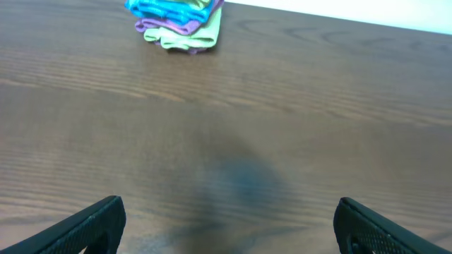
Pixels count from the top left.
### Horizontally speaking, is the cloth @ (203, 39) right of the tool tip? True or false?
False.

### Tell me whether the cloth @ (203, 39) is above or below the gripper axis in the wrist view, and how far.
Up: 3.5 centimetres.

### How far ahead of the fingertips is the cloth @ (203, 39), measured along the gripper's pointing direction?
35.3 centimetres.

